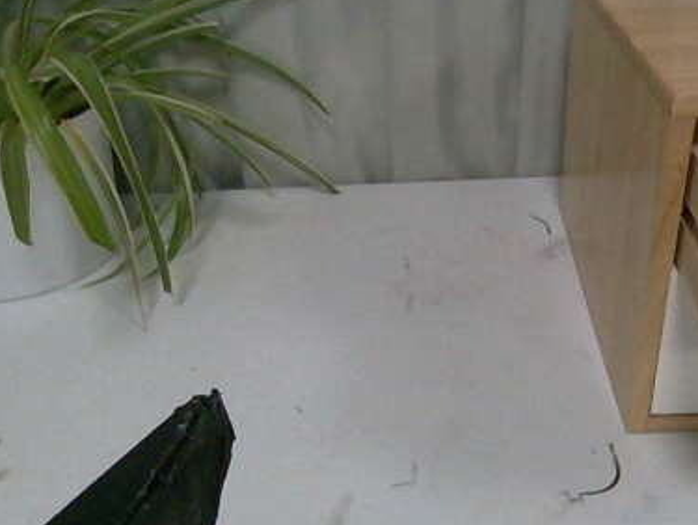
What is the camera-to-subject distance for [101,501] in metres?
0.082

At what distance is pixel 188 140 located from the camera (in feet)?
2.224

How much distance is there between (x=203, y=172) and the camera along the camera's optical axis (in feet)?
2.295

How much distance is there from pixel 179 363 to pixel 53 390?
3.08 inches

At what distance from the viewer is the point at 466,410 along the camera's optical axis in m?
0.445

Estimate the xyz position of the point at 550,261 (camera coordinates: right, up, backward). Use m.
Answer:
(0.156, 0.001, -0.565)

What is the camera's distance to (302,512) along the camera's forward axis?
0.399 meters

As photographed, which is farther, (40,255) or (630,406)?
(40,255)

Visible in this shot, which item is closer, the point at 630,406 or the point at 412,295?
the point at 630,406

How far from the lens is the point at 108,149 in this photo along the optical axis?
554mm

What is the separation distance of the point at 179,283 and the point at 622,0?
1.236 feet

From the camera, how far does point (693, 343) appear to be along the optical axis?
370 millimetres

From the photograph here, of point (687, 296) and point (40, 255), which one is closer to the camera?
point (687, 296)

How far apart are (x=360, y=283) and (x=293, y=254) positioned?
7.2 centimetres

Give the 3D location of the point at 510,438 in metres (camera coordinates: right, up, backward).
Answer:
(0.093, -0.101, -0.423)

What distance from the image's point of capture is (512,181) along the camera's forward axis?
0.677 m

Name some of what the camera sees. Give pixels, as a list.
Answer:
- cabinet (626, 181)

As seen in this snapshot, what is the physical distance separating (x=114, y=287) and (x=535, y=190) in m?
0.362
